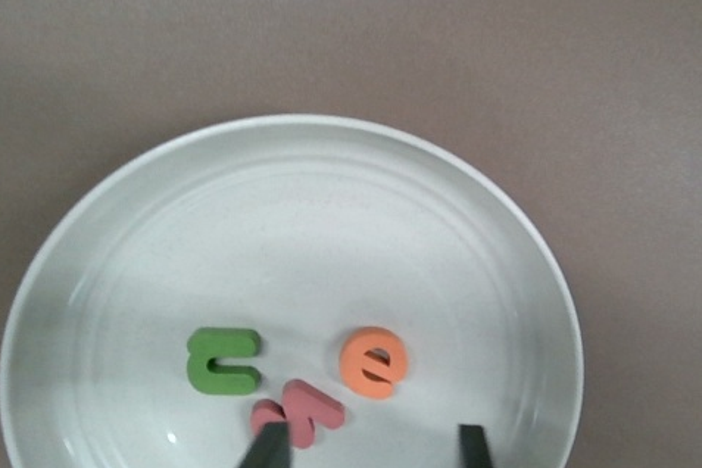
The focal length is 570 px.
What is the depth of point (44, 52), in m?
0.187
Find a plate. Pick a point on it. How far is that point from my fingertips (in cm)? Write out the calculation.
Where the fingertips would meet: pixel (376, 456), depth ≈ 16.4 cm
Plate: pixel (298, 228), depth ≈ 20.3 cm
Forward = object depth − fingertip depth = 20.3 − 16.4 = 3.9 cm
Right of the fingertips ≈ -3.1 cm
Down from the fingertips ≈ -6.7 cm
Total distance = √(forward² + right² + down²) = √(3.9² + (-3.1)² + (-6.7)²) = 8.3 cm
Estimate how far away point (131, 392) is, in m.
0.207
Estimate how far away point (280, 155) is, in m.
0.191
